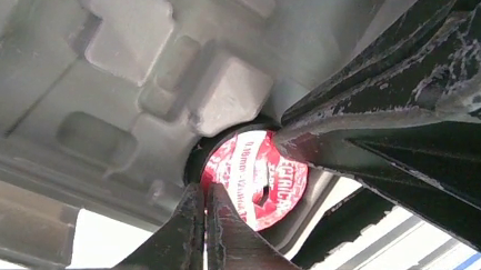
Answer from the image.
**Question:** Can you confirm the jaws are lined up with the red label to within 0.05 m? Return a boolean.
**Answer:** True

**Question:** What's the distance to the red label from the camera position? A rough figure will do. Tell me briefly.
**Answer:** Close to 0.16 m.

